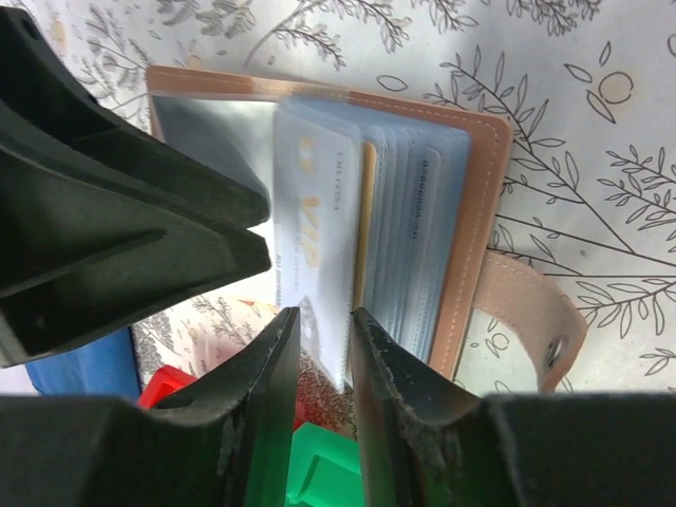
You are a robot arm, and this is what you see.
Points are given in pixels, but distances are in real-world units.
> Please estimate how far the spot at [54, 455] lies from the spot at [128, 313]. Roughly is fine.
12 cm
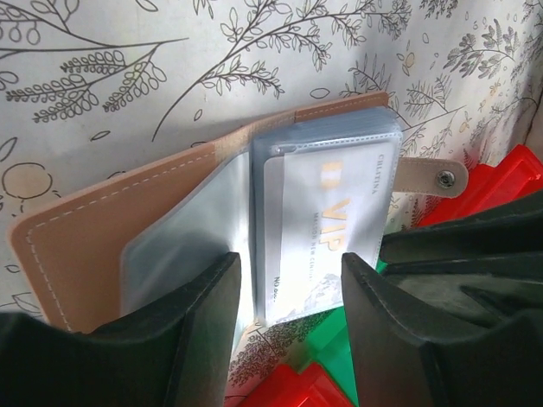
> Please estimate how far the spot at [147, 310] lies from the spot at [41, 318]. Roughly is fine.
5 cm
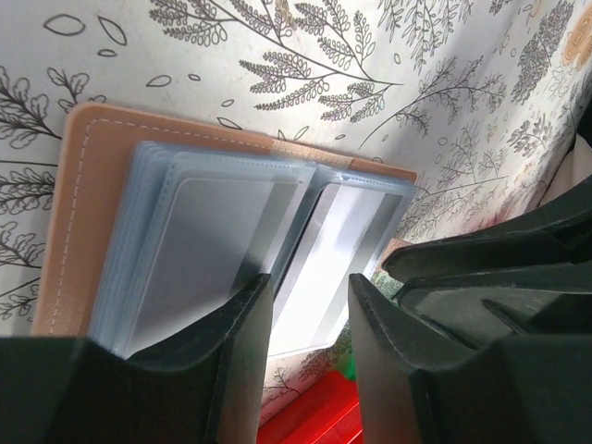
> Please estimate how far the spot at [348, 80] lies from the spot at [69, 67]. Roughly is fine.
9 cm
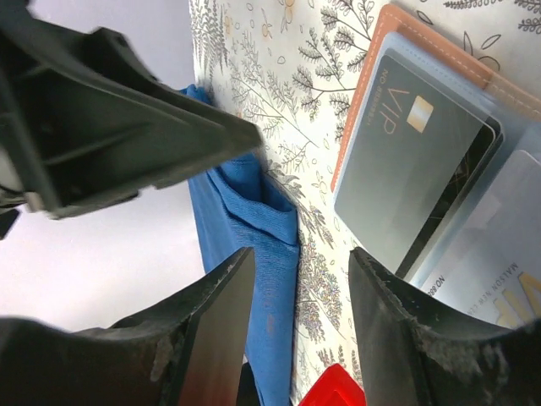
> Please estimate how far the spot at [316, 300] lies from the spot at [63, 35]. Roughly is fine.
24 cm
